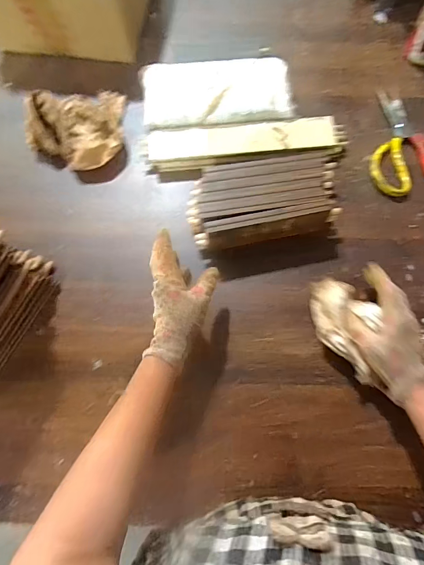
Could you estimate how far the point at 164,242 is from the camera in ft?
1.504

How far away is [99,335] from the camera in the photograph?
1.619ft

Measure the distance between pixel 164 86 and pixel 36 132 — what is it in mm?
203

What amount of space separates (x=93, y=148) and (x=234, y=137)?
0.215 metres

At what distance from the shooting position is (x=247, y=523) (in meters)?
0.262

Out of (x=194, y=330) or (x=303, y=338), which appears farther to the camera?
(x=303, y=338)

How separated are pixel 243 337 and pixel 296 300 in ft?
0.308

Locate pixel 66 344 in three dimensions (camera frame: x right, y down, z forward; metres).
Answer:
(-0.192, 0.083, 0.481)

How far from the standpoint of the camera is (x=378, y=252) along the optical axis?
0.510 m

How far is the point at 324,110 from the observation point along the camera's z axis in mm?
588

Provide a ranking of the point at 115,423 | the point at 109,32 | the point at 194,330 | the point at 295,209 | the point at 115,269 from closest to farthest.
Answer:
the point at 115,423 → the point at 194,330 → the point at 295,209 → the point at 115,269 → the point at 109,32

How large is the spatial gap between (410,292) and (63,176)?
55.8cm

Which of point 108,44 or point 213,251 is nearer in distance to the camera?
point 213,251

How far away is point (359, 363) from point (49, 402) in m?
0.403

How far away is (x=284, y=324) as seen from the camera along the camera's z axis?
493 mm

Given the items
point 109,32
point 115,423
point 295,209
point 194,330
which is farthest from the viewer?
point 109,32

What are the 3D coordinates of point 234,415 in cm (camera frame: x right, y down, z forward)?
(3.0, 17.5, 45.9)

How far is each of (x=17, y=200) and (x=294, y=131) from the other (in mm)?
539

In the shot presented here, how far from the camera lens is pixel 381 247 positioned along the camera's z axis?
0.513m

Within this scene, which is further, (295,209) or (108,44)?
(108,44)

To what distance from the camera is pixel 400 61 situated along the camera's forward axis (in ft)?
1.992

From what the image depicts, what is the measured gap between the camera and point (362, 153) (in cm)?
55.6

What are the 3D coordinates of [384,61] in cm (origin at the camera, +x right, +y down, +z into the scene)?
(30.6, -39.0, 60.8)
